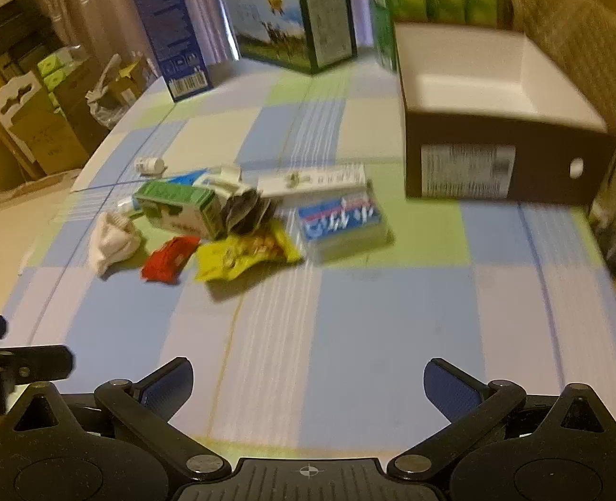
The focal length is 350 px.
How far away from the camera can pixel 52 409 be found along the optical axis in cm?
6.0

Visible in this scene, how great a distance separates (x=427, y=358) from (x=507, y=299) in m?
0.10

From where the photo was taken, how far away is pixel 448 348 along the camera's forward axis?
0.28 metres

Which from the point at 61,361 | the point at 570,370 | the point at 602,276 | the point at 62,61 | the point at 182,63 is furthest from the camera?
the point at 62,61

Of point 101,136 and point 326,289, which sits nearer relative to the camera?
point 326,289

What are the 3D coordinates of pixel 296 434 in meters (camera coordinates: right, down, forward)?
(-0.009, 0.144, 0.253)

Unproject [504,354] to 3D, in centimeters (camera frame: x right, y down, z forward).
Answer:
(16.8, 8.6, 26.2)

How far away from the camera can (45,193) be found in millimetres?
1143

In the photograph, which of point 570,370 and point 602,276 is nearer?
point 570,370

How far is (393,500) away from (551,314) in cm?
31.5

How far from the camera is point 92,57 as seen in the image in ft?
3.81

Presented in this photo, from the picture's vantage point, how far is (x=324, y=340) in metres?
0.30

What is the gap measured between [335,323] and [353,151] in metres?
0.26

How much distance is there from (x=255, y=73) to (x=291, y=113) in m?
0.23

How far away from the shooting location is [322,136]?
0.51 metres

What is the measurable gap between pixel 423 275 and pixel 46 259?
21.15 inches

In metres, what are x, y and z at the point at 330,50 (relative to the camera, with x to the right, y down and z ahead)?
(0.045, -0.400, 0.629)

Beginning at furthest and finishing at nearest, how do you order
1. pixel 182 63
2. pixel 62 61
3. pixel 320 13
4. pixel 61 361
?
pixel 62 61
pixel 182 63
pixel 320 13
pixel 61 361

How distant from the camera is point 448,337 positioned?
284 mm

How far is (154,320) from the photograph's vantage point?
346 millimetres

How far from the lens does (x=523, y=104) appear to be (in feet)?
1.65

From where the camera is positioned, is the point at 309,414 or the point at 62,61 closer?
the point at 309,414

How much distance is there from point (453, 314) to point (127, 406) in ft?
0.93
